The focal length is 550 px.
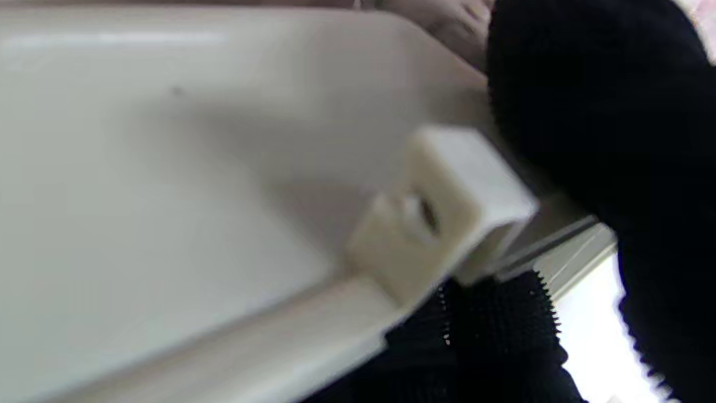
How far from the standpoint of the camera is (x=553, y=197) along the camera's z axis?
7.6cm

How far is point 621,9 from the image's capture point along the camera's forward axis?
74 mm

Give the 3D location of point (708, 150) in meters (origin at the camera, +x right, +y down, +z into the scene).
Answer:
(0.039, -0.006, 0.059)

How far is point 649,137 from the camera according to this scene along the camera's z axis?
0.211 ft

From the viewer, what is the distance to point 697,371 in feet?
0.190

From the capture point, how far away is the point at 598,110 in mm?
70

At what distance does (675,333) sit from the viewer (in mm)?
60

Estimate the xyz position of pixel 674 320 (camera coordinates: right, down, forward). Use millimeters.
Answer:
(36, 14, 61)

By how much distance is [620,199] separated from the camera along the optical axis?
0.218 ft

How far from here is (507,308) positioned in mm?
100

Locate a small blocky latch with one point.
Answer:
[441, 209]
